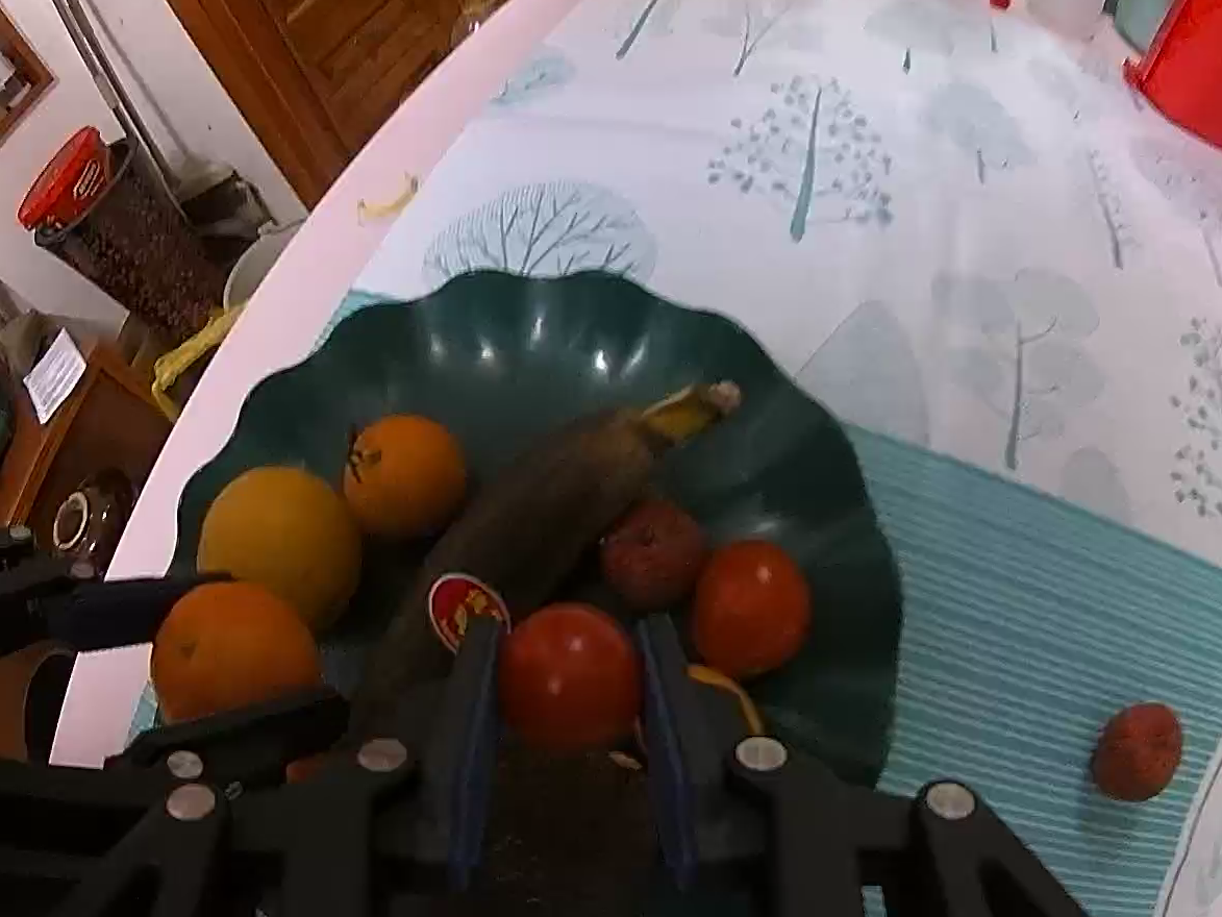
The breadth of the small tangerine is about 38 mm.
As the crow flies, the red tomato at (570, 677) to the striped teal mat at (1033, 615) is 161 mm.
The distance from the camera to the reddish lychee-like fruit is 165 mm.
